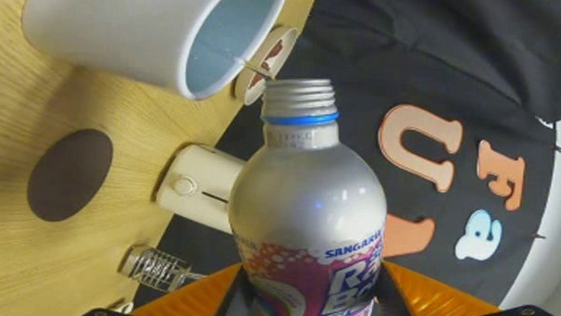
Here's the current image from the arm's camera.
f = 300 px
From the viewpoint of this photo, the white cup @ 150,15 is 8.4cm away.
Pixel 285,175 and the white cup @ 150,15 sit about 7.8cm from each other.
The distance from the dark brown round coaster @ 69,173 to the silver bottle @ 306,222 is 18.5cm.
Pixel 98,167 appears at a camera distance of 22.1cm.
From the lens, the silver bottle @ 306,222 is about 9.8cm away.
